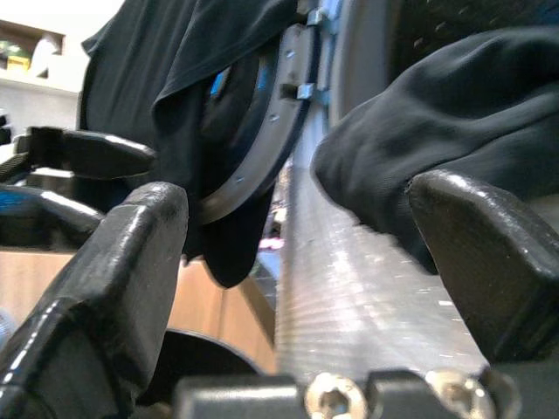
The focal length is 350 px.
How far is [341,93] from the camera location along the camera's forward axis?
1.218 feet

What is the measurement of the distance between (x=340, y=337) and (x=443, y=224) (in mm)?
173

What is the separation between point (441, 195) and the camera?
0.283 ft

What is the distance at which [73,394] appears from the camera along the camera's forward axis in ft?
0.174

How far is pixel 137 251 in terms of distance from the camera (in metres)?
0.063

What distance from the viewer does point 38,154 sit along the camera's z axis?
0.778ft

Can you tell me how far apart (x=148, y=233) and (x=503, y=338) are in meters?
0.073

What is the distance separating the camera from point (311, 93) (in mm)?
386

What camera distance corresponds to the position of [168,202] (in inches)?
3.17

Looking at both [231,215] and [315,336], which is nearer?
[315,336]

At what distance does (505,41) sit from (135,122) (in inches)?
17.75

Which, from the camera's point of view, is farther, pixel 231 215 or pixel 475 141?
pixel 231 215

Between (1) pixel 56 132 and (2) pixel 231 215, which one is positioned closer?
(1) pixel 56 132

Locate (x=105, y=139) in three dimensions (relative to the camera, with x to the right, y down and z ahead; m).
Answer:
(-0.110, -0.042, 0.232)

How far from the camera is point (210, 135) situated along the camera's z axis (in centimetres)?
41.5

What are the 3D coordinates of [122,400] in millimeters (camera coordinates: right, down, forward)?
(-27, 36, 64)

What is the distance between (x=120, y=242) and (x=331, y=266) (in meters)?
0.225

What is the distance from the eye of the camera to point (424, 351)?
166 mm

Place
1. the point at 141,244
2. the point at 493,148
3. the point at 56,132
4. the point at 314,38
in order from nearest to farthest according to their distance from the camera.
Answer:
the point at 141,244 → the point at 493,148 → the point at 56,132 → the point at 314,38

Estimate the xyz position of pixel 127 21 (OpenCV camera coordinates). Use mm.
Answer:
(-225, -284, 547)

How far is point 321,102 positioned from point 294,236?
0.152 metres

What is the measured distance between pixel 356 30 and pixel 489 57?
28.1 cm

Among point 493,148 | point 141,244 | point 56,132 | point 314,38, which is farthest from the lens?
point 314,38
